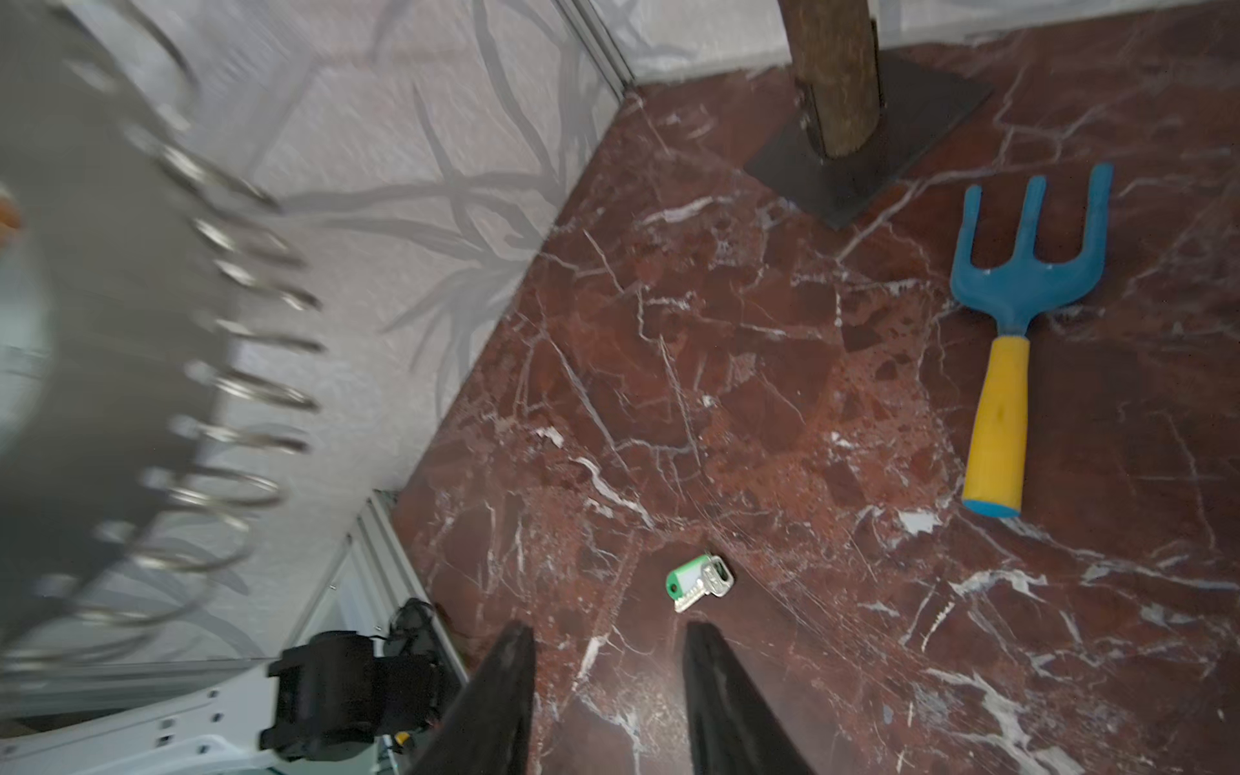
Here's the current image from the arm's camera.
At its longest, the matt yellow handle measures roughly 4.1 inches.
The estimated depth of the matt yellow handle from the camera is 10.0 inches.
